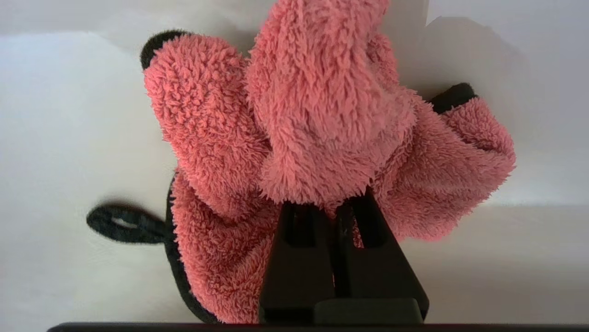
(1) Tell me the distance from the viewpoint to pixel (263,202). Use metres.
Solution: 0.12
